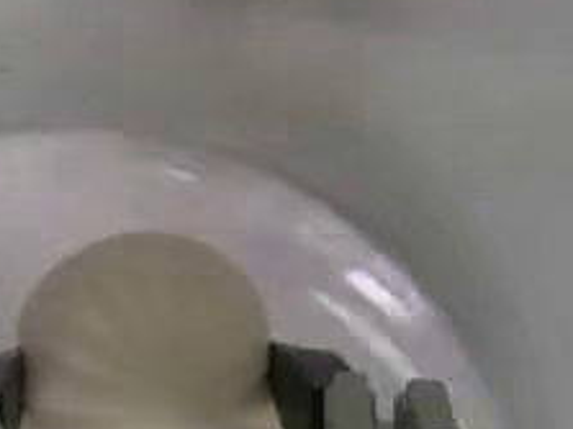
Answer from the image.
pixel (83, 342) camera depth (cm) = 23
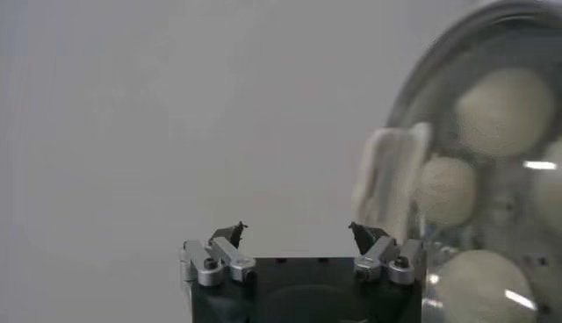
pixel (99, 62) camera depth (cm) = 50
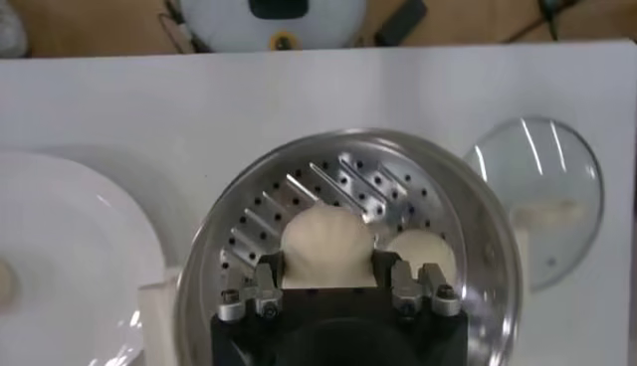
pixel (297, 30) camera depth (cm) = 90
